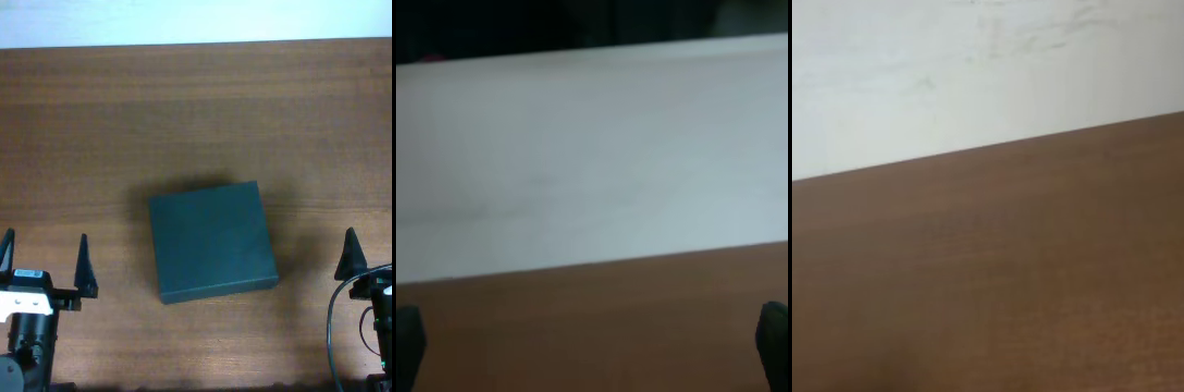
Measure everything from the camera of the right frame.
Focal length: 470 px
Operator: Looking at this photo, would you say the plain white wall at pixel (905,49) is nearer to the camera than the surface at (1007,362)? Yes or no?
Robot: No.
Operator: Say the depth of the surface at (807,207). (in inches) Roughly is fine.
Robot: 22 in.
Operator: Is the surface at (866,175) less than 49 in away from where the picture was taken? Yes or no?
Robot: Yes.
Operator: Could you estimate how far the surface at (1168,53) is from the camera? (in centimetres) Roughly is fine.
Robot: 57 cm.
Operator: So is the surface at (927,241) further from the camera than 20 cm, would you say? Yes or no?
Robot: Yes.
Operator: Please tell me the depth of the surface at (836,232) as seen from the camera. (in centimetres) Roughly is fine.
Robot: 50 cm.
